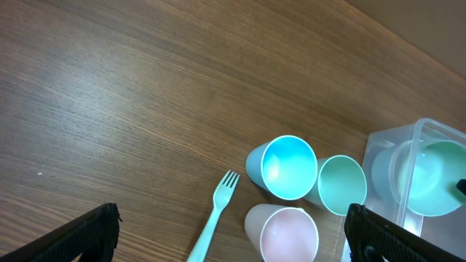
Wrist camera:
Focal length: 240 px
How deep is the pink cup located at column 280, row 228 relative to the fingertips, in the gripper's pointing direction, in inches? About 5 inches.
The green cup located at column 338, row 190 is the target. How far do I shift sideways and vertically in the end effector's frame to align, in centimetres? 15 centimetres right and 15 centimetres down.
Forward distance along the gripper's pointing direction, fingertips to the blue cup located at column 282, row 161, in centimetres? About 23 centimetres.
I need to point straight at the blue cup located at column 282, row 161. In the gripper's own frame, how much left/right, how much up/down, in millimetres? 72 millimetres right and 122 millimetres down.
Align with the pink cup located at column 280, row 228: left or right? Right.
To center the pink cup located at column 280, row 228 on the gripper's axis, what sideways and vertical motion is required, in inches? 2 inches right and 6 inches down.
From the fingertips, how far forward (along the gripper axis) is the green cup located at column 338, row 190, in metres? About 0.19 metres.
